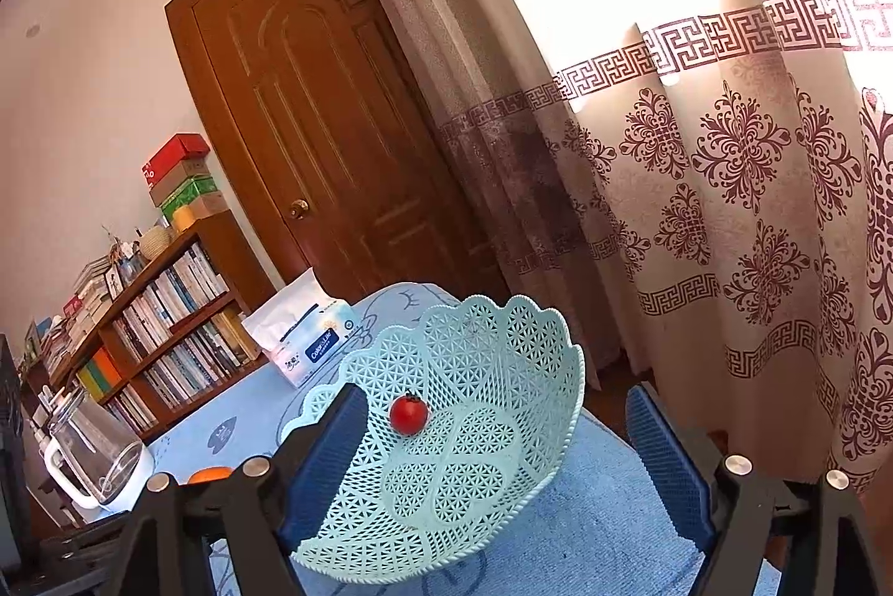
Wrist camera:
Could you tell me whether the small red tomato would fit into a gap 1 centimetre wide? (yes/no) Answer: no
Where along the depth axis is the small red tomato, counting from the camera, in centimetres? Roughly is fine. Say it as you would aloud. Answer: twenty-six centimetres
Let me know the depth of the basket @ (499,377). [centimetres] Roughly is fine. Say it as you would aloud. Answer: twenty-seven centimetres
